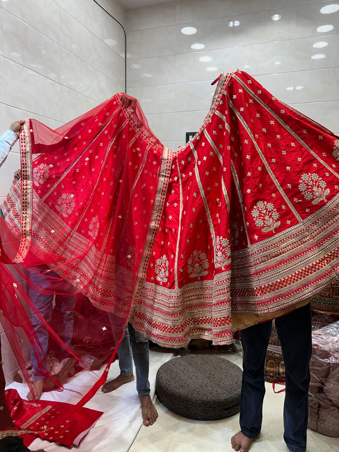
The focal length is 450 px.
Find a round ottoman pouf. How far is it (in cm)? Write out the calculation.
Location: (199, 386)
Edge pixels: (156, 382), (239, 392)
Size in the image = sqrt((239 - 156)**2 + (392 - 382)**2) = 84 px
Physical size ~ 51.0 cm
Depth = focal length * physical size / size in the image = 450 * 51.0 / 84 = 273.2 cm
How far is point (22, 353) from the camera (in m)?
2.006
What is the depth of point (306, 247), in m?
1.905
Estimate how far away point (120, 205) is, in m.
2.101
